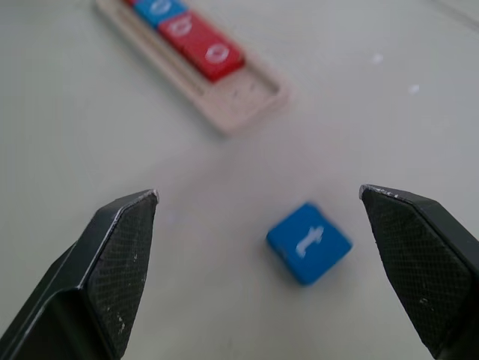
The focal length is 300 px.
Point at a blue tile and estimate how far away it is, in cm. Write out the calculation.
Location: (308, 242)
Opposite edges: (286, 218), (329, 268)
Span in the image = √((329 − 286)² + (268 − 218)²) = 66 px
Actual span ≈ 2.8 cm
Distance = focal length × actual span ÷ span in the image = 300 × 2.8 ÷ 66 = 12.7 cm
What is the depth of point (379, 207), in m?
0.092
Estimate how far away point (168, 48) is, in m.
0.199
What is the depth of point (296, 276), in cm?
12.4
